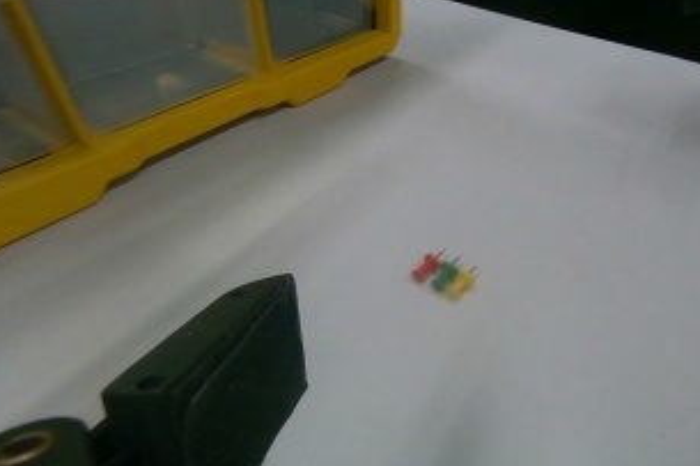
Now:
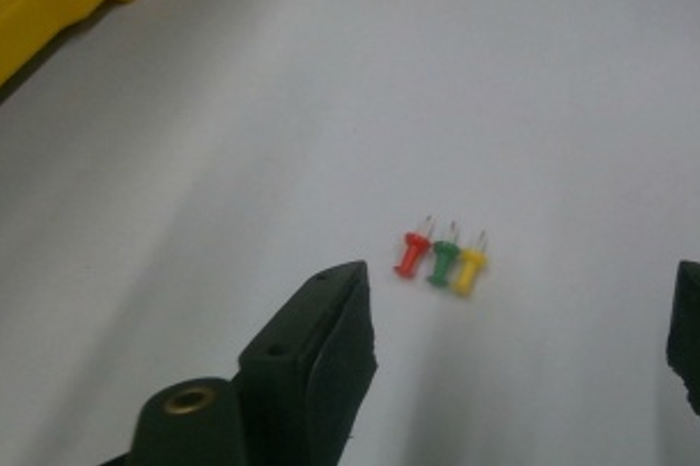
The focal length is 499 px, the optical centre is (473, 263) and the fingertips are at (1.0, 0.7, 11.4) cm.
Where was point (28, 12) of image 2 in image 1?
[242, 97]
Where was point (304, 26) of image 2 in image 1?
[398, 138]
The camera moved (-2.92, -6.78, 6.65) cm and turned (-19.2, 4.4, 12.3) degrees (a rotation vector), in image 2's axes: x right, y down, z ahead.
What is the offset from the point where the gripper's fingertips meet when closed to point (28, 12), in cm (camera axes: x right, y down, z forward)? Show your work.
In image 1: (242, 97)
Lens distortion: small
Corrected for the turn = (242, 97) rotated by (19.2, -4.4, -12.3) degrees = (88, -58)
Disparity in y = -58 - 12 = -70 px
Pixels from centre = -58 - 263 = -321 px
Depth = (focal length * move down - pixels from centre * move ahead) / disparity = (499 * (-6.78) - (-321) * 6.65) / (-70) = (-3383.22 - (-2134.65)) / (-70) = -1248.57 / (-70) = 17.8 cm
Right of the camera = (x - centre x) * depth / focal length = (28 - 473) * 17.8 / 499 = -15.9 cm
Down from the camera = (y - centre y) * depth / focal length = (12 - 263) * 17.8 / 499 = -9.0 cm
Offset = (right, down, depth) - fingertips = (-15.9, -9.0, 17.8) - (1.0, 0.7, 11.4) = (-16.9, -9.7, 6.4) cm
If I closed now, would that point be between the fingertips? no
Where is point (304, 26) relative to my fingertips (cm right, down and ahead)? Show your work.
In image 1: (398, 138)
Lens distortion: small
Corrected for the turn = (398, 138) rotated by (19.2, -4.4, -12.3) degrees = (294, -39)
Disparity in y = -39 - 26 = -65 px
Pixels from centre = -39 - 263 = -302 px
Depth = (focal length * move down - pixels from centre * move ahead) / disparity = (499 * (-6.78) - (-302) * 6.65) / (-65) = (-3383.22 - (-2008.3)) / (-65) = -1374.92 / (-65) = 21.2 cm
Right of the camera = (x - centre x) * depth / focal length = (304 - 473) * 21.2 / 499 = -7.2 cm
Down from the camera = (y - centre y) * depth / focal length = (26 - 263) * 21.2 / 499 = -10.1 cm
Offset = (right, down, depth) - fingertips = (-7.2, -10.1, 21.2) - (1.0, 0.7, 11.4) = (-8.2, -10.8, 9.8) cm
If I closed now, would that point be between the fingertips? no
